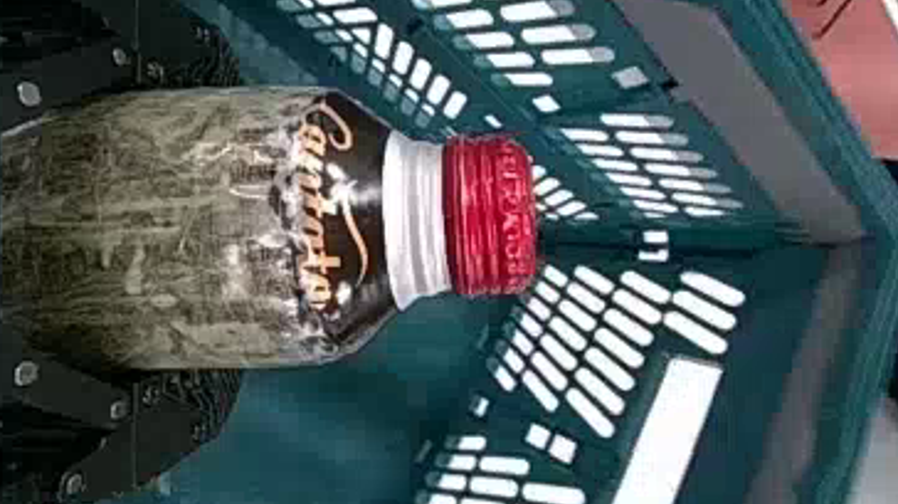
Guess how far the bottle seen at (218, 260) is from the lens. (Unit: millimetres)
118 millimetres

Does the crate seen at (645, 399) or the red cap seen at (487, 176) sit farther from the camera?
the crate

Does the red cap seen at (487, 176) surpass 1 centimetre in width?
yes

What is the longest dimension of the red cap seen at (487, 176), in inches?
1.5 inches

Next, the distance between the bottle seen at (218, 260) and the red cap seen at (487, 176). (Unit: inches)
2.5 inches

